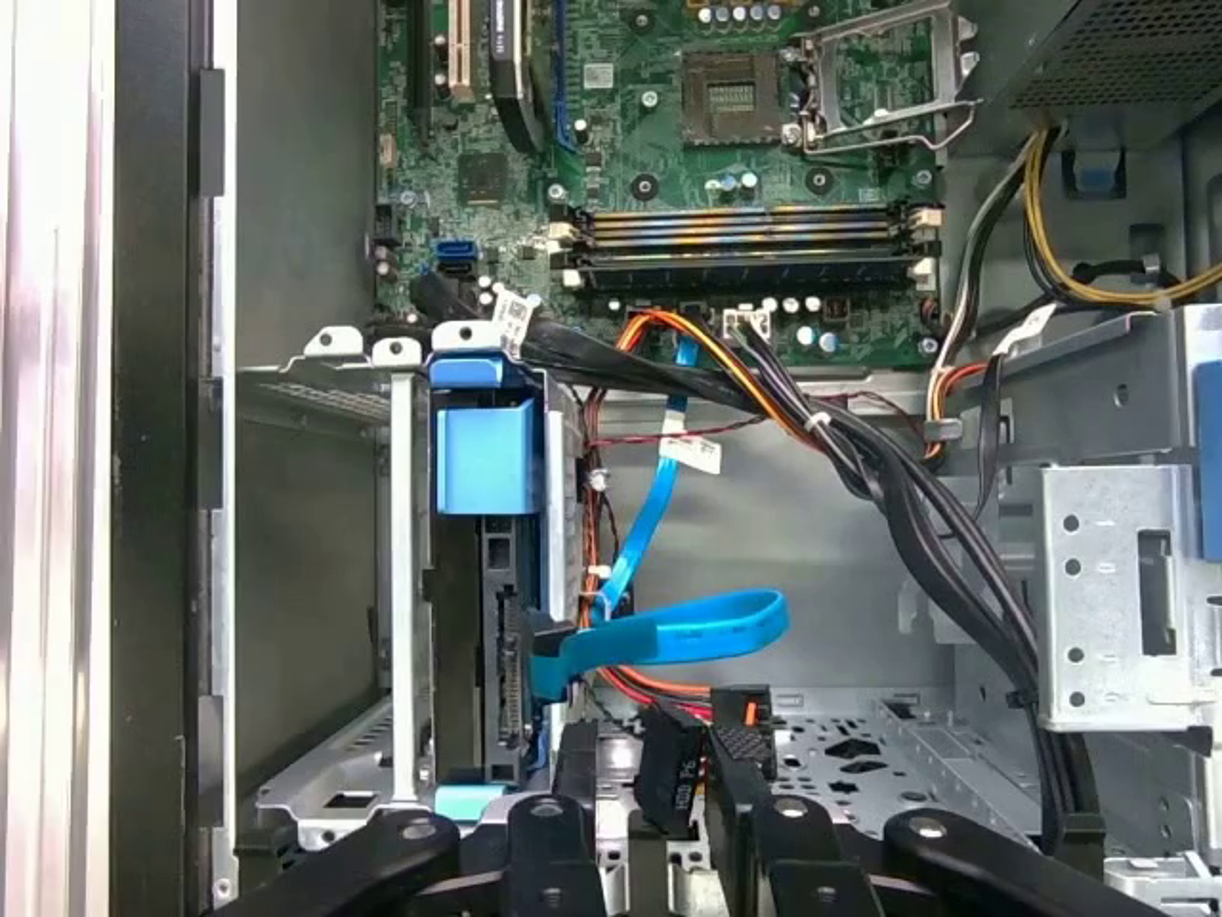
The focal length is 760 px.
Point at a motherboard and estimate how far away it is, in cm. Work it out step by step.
Position in the image: (604, 157)
Edge pixels: (378, 173), (935, 185)
Size in the image = √((935 - 378)² + (185 - 173)²) = 557 px
True size ≈ 24.2 cm
Depth = focal length × true size / size in the image = 760 × 24.2 / 557 = 33.0 cm
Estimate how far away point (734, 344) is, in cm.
29.4
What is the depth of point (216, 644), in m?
0.180
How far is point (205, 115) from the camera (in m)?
0.183
